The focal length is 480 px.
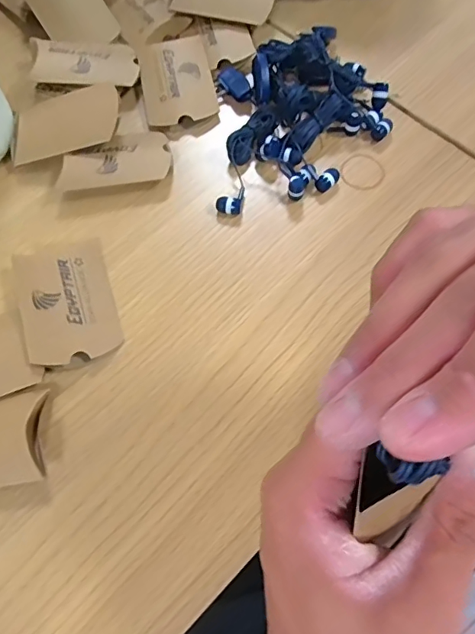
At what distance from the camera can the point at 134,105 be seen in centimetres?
39.7

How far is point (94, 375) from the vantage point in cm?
30.6

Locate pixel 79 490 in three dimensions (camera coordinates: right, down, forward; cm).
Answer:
(-9.3, 10.1, 28.0)

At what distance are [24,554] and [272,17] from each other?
1.521ft

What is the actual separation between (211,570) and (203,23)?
0.422 meters

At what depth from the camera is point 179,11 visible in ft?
1.348

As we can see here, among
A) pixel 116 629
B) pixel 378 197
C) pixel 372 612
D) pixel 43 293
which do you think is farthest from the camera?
pixel 378 197

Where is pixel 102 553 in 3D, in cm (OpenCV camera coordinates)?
(-7.5, 13.1, 26.5)

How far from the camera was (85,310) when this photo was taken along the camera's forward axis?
1.025 feet

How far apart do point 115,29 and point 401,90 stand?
0.837 ft

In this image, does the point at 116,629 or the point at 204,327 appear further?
the point at 204,327

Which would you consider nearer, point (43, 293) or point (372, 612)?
point (372, 612)

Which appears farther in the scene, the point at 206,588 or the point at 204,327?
the point at 204,327

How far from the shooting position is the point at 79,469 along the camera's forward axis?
285 millimetres

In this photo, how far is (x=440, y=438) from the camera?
102mm

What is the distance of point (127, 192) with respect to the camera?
14.31 inches

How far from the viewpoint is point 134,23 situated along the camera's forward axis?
42.2 centimetres

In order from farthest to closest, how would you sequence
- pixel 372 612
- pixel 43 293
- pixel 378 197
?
pixel 378 197 → pixel 43 293 → pixel 372 612

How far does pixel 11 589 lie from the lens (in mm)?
263

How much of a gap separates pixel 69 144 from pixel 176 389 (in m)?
0.203

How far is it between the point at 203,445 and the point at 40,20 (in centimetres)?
38.6

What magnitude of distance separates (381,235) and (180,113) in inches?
7.28

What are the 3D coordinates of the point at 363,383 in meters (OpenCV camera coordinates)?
(0.033, 0.017, 0.124)
